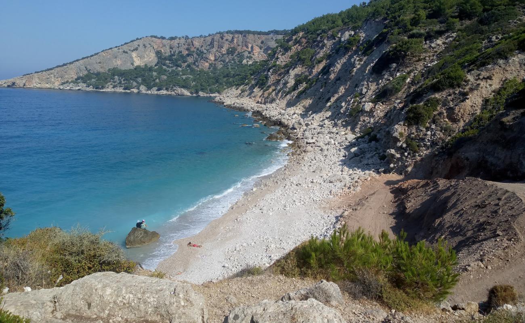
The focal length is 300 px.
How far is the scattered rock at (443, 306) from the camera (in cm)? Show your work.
Opposite edges: (437, 306), (451, 306)
Real span ≈ 30.9 cm
Span in the image = 451 − 437 = 14 px
Depth = focal length × real span / span in the image = 300 × 30.9 / 14 = 662.1 cm
